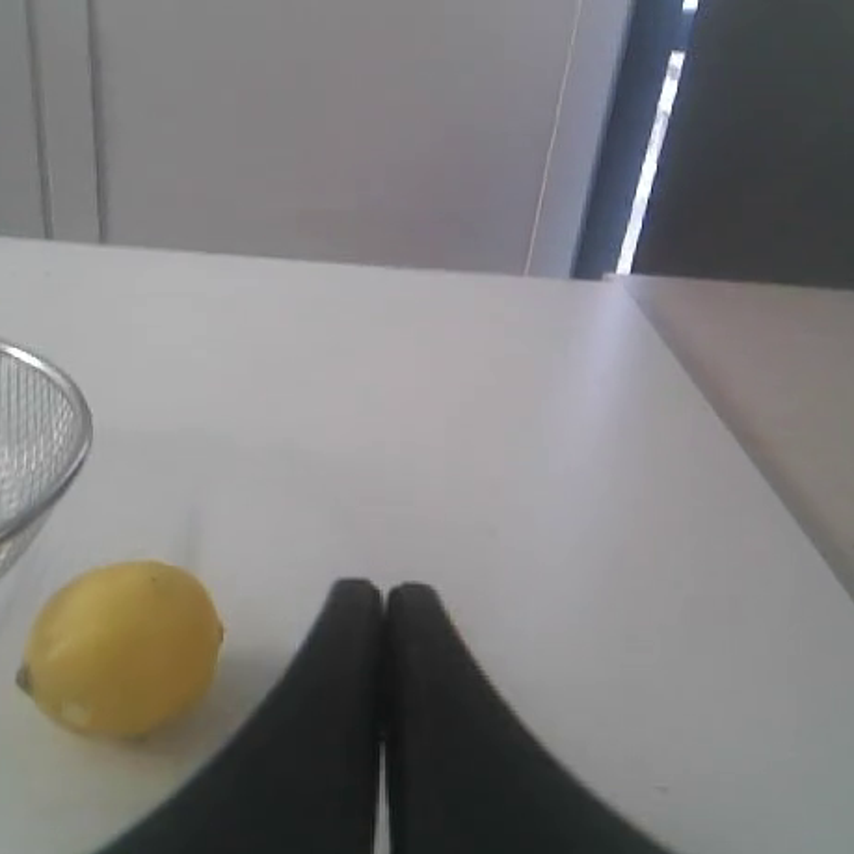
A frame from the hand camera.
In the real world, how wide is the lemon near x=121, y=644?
~61 millimetres.

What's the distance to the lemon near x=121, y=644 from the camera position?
~289 millimetres.

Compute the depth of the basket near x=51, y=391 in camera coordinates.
~395 millimetres.

